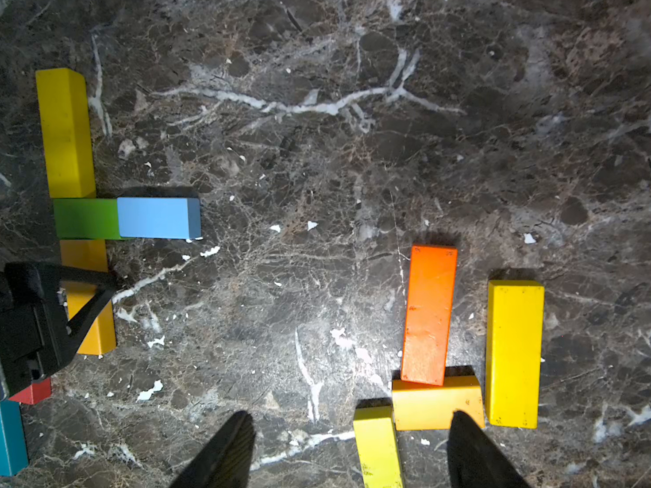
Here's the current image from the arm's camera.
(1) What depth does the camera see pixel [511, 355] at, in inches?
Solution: Approx. 7.2in.
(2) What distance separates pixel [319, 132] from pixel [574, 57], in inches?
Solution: Approx. 6.5in.
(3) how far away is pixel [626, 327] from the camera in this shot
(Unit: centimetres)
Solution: Approx. 17.9cm.
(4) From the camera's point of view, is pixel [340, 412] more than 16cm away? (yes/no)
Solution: Yes.
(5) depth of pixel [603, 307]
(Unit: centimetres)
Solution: Approx. 18.1cm.
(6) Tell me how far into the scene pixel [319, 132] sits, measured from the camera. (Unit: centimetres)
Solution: Approx. 21.5cm.
